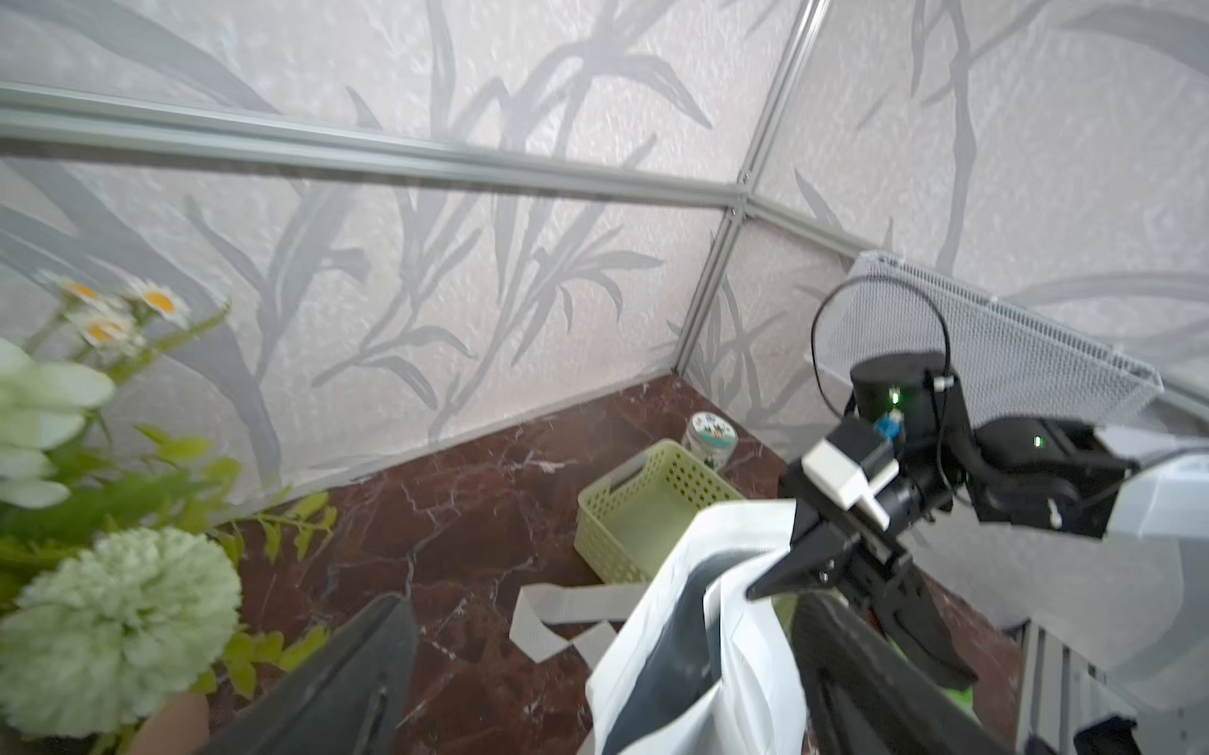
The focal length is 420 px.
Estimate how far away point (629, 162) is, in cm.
65.5
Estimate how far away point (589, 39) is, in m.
0.52
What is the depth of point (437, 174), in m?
0.44
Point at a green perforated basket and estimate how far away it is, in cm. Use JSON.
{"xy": [640, 507], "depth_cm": 64.7}
